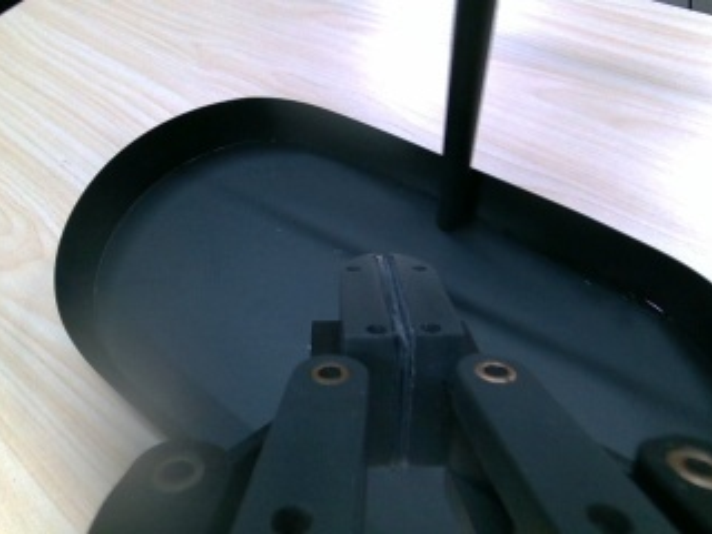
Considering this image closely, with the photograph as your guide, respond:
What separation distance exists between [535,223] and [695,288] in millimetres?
61

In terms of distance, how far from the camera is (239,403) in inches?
7.65

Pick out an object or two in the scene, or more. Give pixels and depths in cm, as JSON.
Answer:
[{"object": "thin black post", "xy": [463, 110], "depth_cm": 16.7}]

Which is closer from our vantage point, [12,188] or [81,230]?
[81,230]

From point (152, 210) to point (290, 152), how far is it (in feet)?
0.26

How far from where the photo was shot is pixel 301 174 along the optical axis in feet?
0.83

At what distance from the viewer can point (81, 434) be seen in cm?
19.5

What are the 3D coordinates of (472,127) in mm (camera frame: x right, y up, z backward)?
(42, 50, -175)

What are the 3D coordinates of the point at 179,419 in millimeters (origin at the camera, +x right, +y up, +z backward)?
(-72, -62, -194)

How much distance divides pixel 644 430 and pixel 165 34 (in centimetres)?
36.9

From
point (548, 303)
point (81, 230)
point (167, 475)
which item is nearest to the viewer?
point (167, 475)

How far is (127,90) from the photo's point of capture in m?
0.31

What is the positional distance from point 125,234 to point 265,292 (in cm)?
8.7

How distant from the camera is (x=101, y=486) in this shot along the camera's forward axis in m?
0.18

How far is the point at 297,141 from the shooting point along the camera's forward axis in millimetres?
264

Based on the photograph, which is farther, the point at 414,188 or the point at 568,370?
the point at 414,188

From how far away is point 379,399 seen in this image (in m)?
0.08

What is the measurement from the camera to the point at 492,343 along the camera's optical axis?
0.20 m
